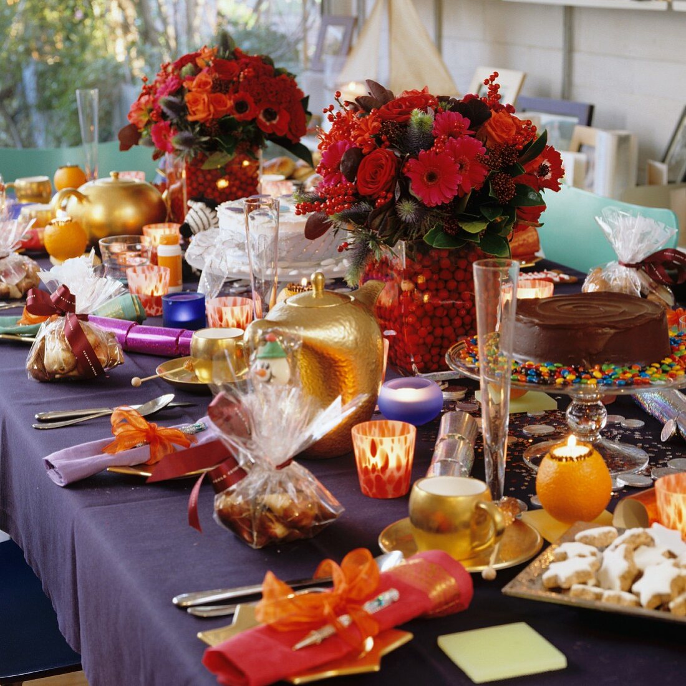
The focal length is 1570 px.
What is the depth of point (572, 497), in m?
1.507
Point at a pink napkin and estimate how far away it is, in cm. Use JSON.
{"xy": [100, 459], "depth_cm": 167.6}
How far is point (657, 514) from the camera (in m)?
1.501
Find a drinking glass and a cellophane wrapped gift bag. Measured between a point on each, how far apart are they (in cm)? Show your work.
Drinking glass: at (496, 360), depth ≈ 147.7 cm
Cellophane wrapped gift bag: at (272, 452), depth ≈ 148.7 cm
Offset across the image ≈ 22.9 cm
Depth offset = 148.7 - 147.7 = 1.0 cm
Total distance = √(offset across the image² + depth offset²) = √(22.9² + 1.0²) = 22.9 cm
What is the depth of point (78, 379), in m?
2.015
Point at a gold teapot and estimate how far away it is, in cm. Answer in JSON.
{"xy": [333, 351], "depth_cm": 166.3}
